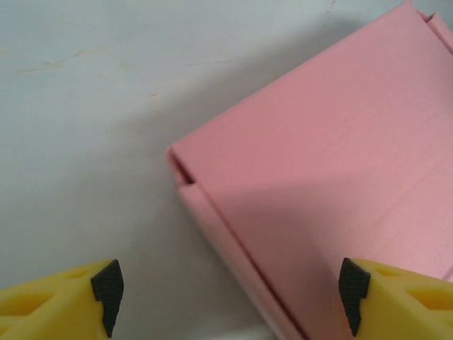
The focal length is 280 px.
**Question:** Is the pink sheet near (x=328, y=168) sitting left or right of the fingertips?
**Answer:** right

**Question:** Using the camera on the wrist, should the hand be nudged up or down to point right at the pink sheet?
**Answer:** up

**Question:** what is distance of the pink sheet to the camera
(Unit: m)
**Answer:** around 0.108 m

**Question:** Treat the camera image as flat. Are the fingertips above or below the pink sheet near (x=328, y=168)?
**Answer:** below

